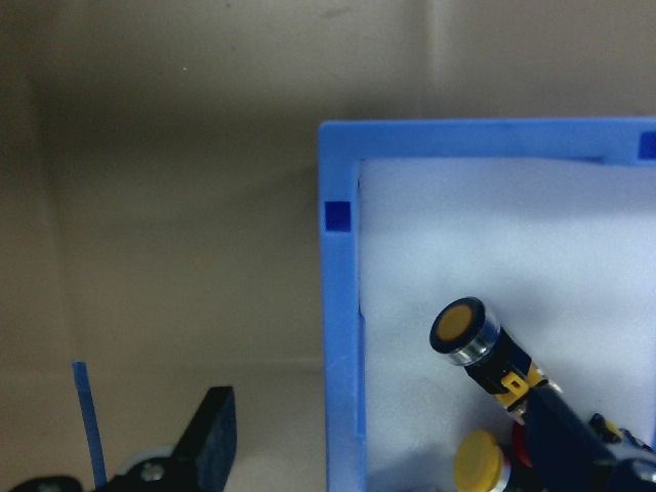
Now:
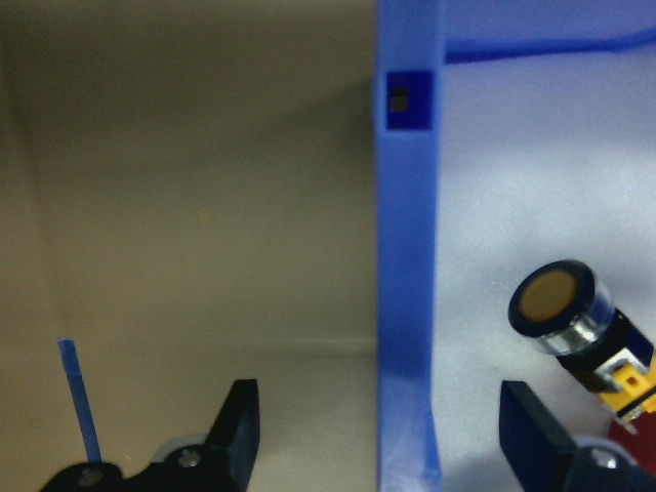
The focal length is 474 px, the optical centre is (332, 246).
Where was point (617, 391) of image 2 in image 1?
[506, 392]
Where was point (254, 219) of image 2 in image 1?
[240, 264]
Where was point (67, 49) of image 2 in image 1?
[95, 133]
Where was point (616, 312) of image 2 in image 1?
[502, 333]
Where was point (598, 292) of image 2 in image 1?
[487, 320]
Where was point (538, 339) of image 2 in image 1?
[449, 355]
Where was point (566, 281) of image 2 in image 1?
[466, 312]
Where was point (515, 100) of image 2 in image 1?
[432, 181]
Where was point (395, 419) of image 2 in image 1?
[336, 401]
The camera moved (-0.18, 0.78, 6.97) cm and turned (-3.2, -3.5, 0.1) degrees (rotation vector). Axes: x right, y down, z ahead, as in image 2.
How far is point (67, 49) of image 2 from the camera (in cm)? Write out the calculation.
In image 1: (95, 133)
Lens distortion: small
With the camera's turn undone = (95, 133) rotated by (3.2, 3.5, -0.1) degrees = (127, 109)
Shift in x = 127 - 67 = 60 px
Pixels from centre = 127 - 332 = -205 px
Depth = (focal length × move right - pixels from centre × move ahead) / shift = (474 × (-0.18) - (-205) × 6.97) / 60 = (-85.32 - (-1428.85)) / 60 = 1343.53 / 60 = 22.4 cm
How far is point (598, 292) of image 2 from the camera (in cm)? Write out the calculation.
In image 1: (487, 320)
Lens distortion: small
With the camera's turn undone = (487, 320) rotated by (3.2, 3.5, -0.1) degrees = (519, 294)
Shift in x = 519 - 598 = -79 px
Pixels from centre = 519 - 332 = 187 px
Depth = (focal length × move right - pixels from centre × move ahead) / shift = (474 × (-0.18) - 187 × 6.97) / (-79) = (-85.32 - 1303.39) / (-79) = -1388.71 / (-79) = 17.6 cm
